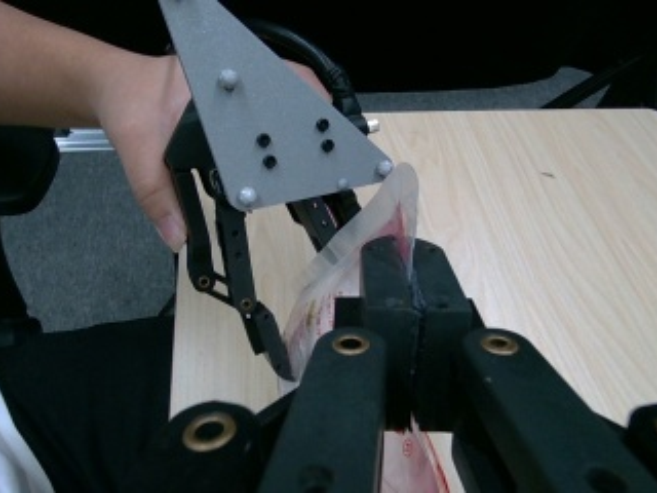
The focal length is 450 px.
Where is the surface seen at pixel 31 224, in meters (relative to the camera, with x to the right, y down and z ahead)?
(-0.729, -0.053, 1.145)

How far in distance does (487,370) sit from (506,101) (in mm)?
1637

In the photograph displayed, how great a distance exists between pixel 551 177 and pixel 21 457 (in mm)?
528

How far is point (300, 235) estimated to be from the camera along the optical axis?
0.405 meters

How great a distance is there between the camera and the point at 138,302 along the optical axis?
1.038m

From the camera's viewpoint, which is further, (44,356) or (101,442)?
(44,356)

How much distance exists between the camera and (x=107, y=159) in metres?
1.267

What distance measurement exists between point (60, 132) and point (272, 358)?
1346mm

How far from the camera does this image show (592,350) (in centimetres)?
35.2

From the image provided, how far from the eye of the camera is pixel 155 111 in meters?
0.211

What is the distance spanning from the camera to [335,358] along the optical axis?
0.068 m

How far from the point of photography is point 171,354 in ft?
1.332

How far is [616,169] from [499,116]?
0.145 metres

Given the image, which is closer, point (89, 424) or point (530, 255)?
point (89, 424)

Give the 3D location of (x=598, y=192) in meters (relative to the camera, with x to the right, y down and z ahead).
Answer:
(0.289, -0.058, 0.457)

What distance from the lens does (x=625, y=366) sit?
1.133 feet

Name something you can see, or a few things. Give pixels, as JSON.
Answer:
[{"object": "film", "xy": [343, 259]}]
